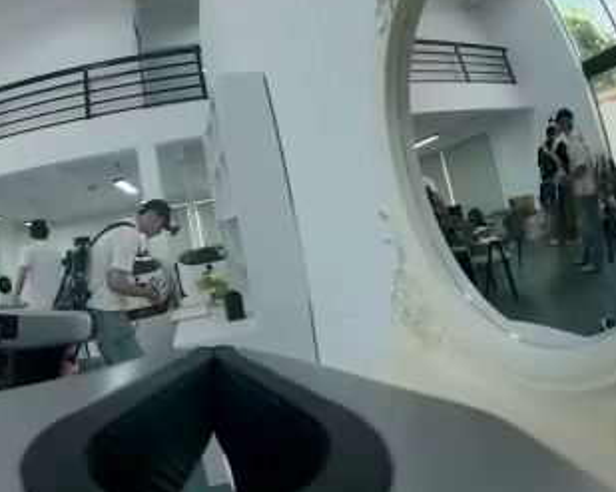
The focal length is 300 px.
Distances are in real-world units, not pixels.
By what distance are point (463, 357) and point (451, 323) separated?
0.210ft

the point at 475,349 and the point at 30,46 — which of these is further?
the point at 30,46

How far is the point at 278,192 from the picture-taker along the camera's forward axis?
1.27m

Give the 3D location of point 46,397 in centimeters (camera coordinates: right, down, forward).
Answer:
(-6.4, 4.4, 5.7)

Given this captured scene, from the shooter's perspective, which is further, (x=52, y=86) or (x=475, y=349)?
(x=52, y=86)

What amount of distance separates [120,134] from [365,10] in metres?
3.18

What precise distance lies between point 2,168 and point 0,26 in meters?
2.21

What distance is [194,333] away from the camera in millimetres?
1299

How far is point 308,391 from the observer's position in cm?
8.5

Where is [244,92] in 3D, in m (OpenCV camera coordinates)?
(-0.257, -0.678, 1.203)

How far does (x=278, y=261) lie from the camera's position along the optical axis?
1282 millimetres

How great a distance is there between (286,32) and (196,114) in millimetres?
2502

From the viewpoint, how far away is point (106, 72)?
266.1 cm

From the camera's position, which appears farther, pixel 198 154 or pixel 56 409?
pixel 198 154

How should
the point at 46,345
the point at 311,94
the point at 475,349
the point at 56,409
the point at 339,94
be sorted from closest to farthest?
the point at 56,409 → the point at 46,345 → the point at 475,349 → the point at 339,94 → the point at 311,94

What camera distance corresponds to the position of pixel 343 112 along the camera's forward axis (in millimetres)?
709

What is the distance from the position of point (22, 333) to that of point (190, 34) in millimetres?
4255

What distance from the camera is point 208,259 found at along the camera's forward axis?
2.37 m

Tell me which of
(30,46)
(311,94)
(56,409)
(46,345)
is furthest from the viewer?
(30,46)

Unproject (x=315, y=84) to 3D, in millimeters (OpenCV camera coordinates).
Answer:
(42, -460, 807)

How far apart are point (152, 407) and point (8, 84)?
463.7cm

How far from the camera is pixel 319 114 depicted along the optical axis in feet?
2.76

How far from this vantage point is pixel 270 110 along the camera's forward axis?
124.2 cm
